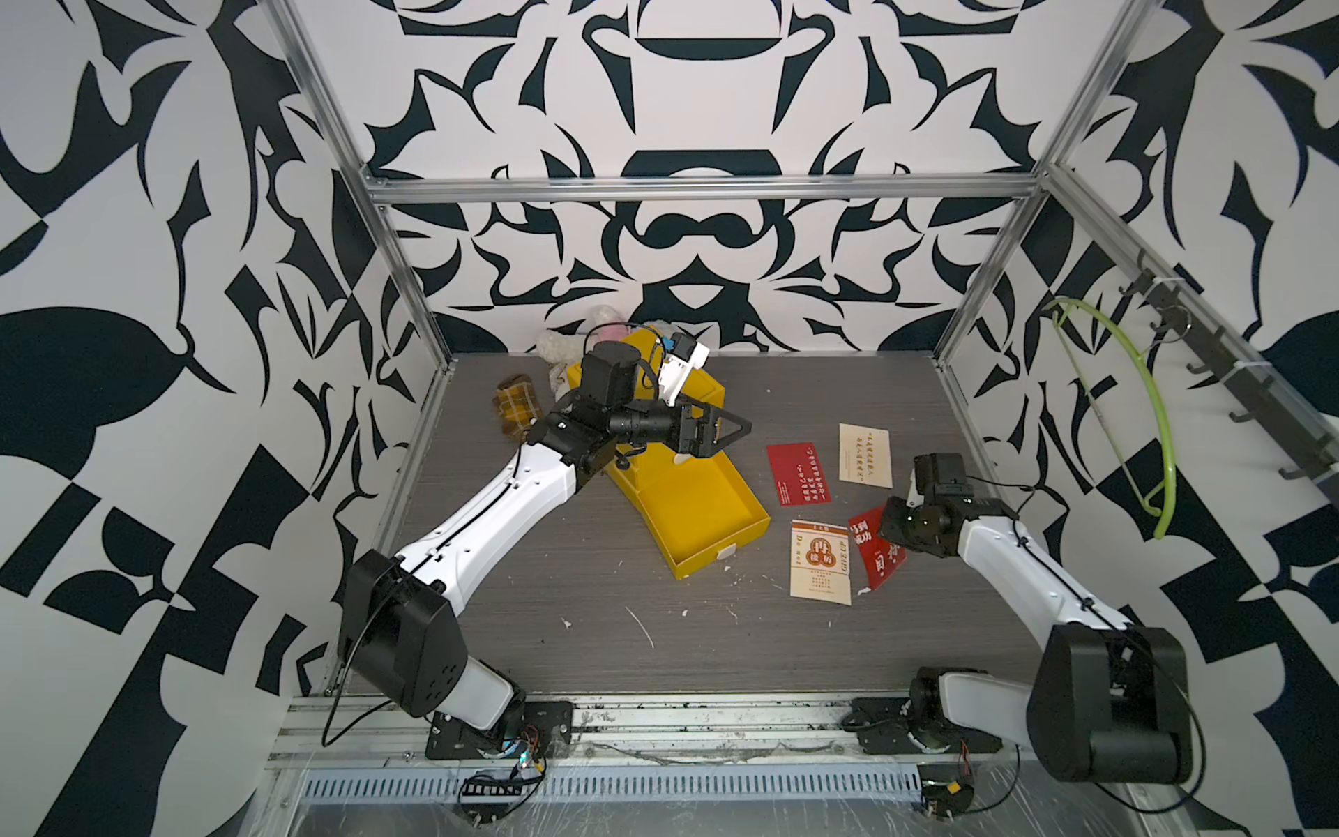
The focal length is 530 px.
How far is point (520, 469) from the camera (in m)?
0.53
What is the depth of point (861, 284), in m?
1.14
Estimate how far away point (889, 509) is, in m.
0.81
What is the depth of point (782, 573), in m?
0.90
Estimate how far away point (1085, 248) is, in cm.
85.6
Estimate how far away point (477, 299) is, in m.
1.14
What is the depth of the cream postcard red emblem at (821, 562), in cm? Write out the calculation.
Endpoints: (821, 523), (821, 602)
Real span ≈ 13.9 cm
Apparent span = 602 - 523 = 79 px
Distance = focal length * real span / apparent span = 530 * 13.9 / 79 = 93.3 cm
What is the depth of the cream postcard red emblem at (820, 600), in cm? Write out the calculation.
Endpoints: (789, 595), (852, 606)
Real span ≈ 10.4 cm
Apparent span = sqrt((852 - 789)^2 + (606 - 595)^2) = 64 px
Distance = focal length * real span / apparent span = 530 * 10.4 / 64 = 86.1 cm
